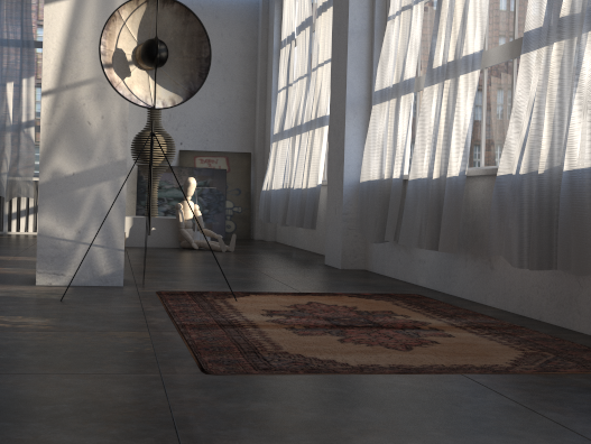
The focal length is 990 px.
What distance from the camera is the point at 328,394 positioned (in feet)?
10.6

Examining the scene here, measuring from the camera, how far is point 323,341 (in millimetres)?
4405

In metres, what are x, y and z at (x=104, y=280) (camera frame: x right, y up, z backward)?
(-1.31, -0.40, -6.84)

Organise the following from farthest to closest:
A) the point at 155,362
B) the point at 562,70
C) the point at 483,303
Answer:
1. the point at 483,303
2. the point at 562,70
3. the point at 155,362

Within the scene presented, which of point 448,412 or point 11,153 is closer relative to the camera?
point 448,412

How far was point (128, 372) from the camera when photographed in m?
3.51

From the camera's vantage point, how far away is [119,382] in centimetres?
331

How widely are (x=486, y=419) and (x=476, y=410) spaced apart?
12cm

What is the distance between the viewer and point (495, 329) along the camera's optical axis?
5016 mm

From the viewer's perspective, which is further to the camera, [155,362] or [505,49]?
[505,49]

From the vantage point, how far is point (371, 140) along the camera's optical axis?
340 inches

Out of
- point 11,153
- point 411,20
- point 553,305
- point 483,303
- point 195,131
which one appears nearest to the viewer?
point 553,305

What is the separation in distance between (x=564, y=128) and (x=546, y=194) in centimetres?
34

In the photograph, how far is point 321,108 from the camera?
11.1m

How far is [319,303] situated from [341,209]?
11.0 feet

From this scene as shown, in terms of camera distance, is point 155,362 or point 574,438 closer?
point 574,438

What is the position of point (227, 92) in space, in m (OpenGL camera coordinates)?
(-1.10, 2.08, -15.89)

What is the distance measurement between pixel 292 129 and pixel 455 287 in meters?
6.36

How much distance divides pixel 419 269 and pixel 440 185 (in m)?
1.19

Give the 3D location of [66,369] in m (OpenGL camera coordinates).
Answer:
(-0.81, -0.52, -3.54)

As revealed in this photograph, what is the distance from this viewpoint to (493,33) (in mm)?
6596

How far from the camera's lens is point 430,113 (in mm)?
7131

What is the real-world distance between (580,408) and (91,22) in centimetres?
474
